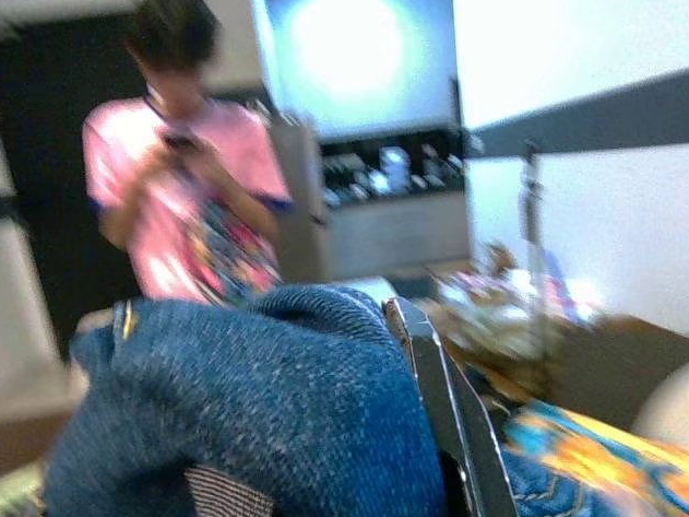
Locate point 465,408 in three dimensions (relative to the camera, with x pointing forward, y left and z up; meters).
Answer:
(0.071, -0.019, -0.024)

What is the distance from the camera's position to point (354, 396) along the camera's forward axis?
60mm

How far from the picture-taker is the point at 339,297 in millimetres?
81

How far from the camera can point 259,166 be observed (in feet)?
3.781

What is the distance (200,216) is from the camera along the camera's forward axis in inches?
41.15

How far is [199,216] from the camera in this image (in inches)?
41.10

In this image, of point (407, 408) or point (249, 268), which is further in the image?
point (249, 268)

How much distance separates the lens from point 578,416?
2.541 ft

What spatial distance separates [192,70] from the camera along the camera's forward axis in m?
0.997

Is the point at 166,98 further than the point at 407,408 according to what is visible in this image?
Yes

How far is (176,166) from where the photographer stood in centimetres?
100.8

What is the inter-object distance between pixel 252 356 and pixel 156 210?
3.476 feet

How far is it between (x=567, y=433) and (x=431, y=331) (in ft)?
2.445

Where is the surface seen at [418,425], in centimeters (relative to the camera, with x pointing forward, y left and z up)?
(6.3, -1.1, -2.4)

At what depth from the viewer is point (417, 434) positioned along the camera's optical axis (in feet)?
0.205

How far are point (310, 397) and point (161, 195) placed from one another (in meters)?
1.068

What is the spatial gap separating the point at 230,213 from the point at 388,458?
42.18 inches

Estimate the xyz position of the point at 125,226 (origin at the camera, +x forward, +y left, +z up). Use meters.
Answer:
(1.053, 0.519, 0.075)

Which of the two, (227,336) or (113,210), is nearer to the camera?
(227,336)
